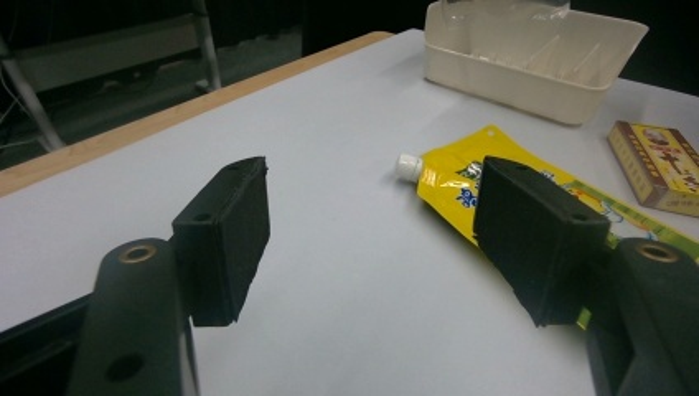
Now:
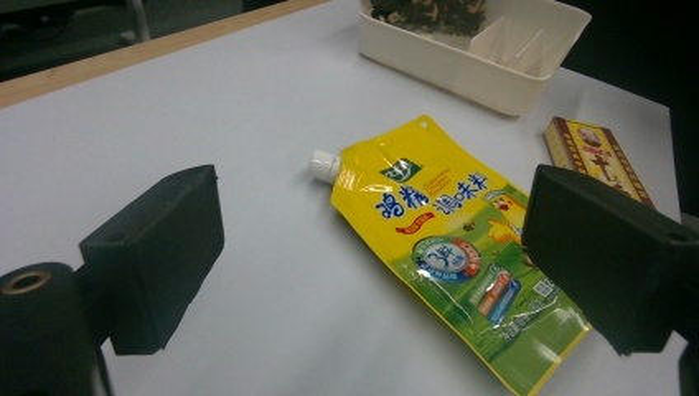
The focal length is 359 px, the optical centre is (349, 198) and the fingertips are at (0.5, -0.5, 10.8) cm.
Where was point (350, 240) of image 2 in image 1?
[436, 226]
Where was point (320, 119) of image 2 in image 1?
[397, 133]
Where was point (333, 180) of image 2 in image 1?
[417, 178]
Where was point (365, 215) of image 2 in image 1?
[448, 205]
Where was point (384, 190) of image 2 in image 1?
[462, 185]
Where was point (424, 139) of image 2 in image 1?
[492, 145]
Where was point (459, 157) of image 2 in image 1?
[525, 159]
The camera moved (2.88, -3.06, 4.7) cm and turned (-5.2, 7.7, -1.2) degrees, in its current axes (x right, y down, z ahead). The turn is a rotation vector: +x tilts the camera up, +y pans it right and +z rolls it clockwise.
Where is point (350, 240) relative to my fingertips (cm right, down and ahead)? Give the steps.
In image 1: (436, 226)
Lens distortion: small
Corrected for the turn = (436, 226) rotated by (5.2, -7.7, 1.2) degrees = (386, 194)
Disparity in y = 194 - 240 = -46 px
Pixels from centre = 194 - 198 = -4 px
Depth = (focal length · move down - pixels from centre · move ahead) / disparity = (359 · (-3.06) - (-4) · 4.7) / (-46) = (-1098.54 - (-18.8)) / (-46) = -1079.74 / (-46) = 23.5 cm
Right of the camera = (x - centre x) · depth / focal length = (350 - 349) · 23.5 / 359 = 0.1 cm
Down from the camera = (y - centre y) · depth / focal length = (240 - 198) · 23.5 / 359 = 2.7 cm
Offset = (right, down, depth) - fingertips = (0.1, 2.7, 23.5) - (0.5, -0.5, 10.8) = (-0.4, 3.2, 12.7) cm
Would closing now pinch that exact spot? no
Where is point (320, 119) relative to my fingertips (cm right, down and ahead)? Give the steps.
In image 1: (397, 133)
Lens distortion: small
Corrected for the turn = (397, 133) rotated by (5.2, -7.7, 1.2) degrees = (351, 100)
Disparity in x = 351 - 320 = 31 px
Pixels from centre = 351 - 349 = 2 px
Depth = (focal length · move right - pixels from centre · move ahead) / disparity = (359 · 2.88 - 2 · 4.7) / 31 = (1033.92 - 9.4) / 31 = 1024.52 / 31 = 33.0 cm
Right of the camera = (x - centre x) · depth / focal length = (320 - 349) · 33.0 / 359 = -2.7 cm
Down from the camera = (y - centre y) · depth / focal length = (119 - 198) · 33.0 / 359 = -7.3 cm
Offset = (right, down, depth) - fingertips = (-2.7, -7.3, 33.0) - (0.5, -0.5, 10.8) = (-3.2, -6.8, 22.2) cm
Would closing now pinch that exact spot? no
